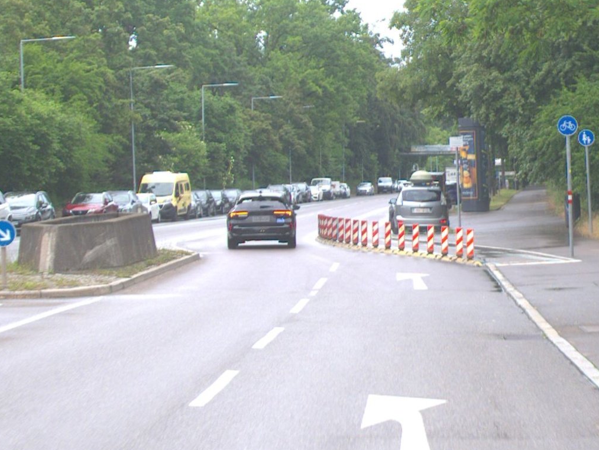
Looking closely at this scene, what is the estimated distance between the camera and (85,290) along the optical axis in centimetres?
3136

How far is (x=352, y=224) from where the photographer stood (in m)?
54.1

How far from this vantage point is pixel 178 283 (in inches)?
1359

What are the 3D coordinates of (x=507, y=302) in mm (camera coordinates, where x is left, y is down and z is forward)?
(-3082, 1140, 29929)

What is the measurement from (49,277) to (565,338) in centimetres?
1189

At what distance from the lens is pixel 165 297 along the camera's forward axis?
31033 millimetres

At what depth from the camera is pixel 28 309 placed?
27629 millimetres

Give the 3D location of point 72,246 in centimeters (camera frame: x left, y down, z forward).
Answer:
(391, 36, 3511)

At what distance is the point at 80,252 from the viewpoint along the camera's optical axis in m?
35.2

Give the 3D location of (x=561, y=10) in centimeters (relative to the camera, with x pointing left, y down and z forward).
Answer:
(-362, -294, 2792)

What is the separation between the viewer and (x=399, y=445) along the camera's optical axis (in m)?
13.1

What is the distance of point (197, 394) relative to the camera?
16.4 meters

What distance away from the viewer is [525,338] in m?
23.4
